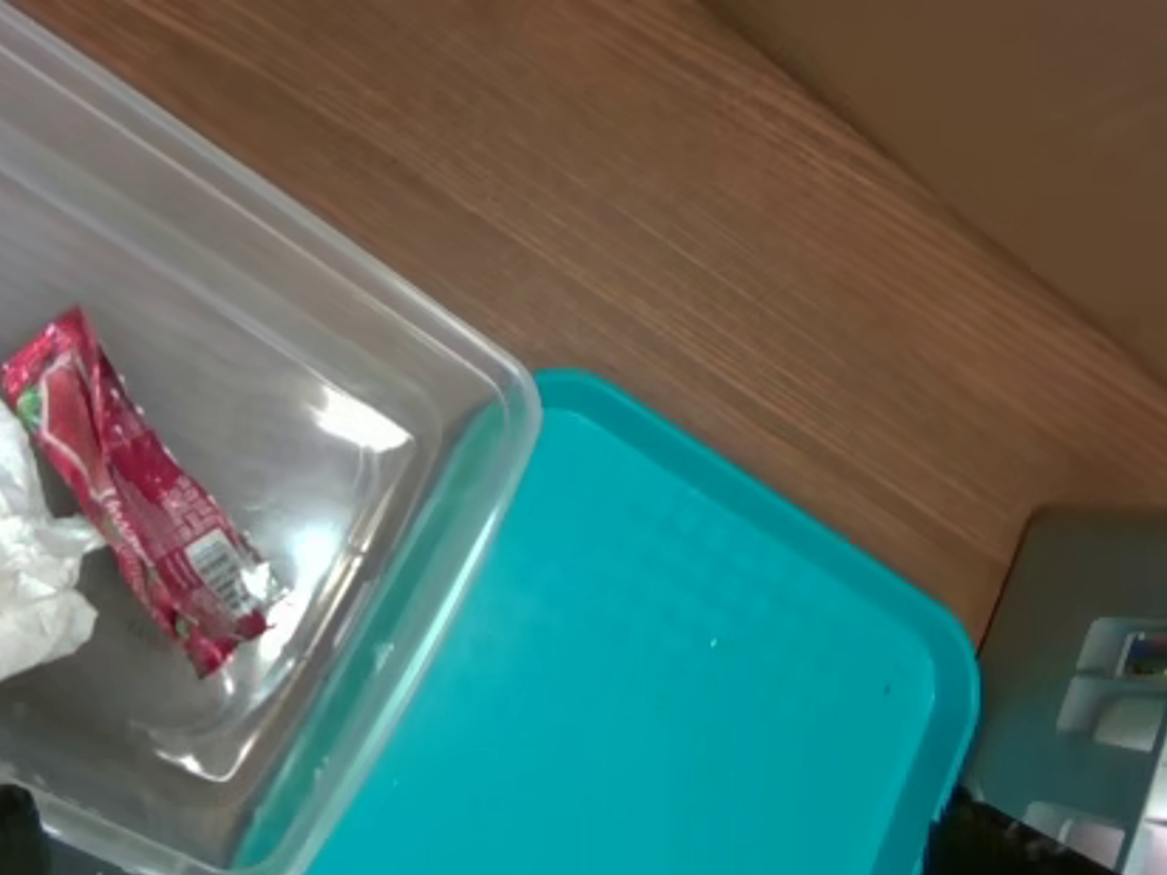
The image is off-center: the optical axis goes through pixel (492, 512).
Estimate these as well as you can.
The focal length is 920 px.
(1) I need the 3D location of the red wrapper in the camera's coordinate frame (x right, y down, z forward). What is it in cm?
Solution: (-10.4, 2.0, 32.1)
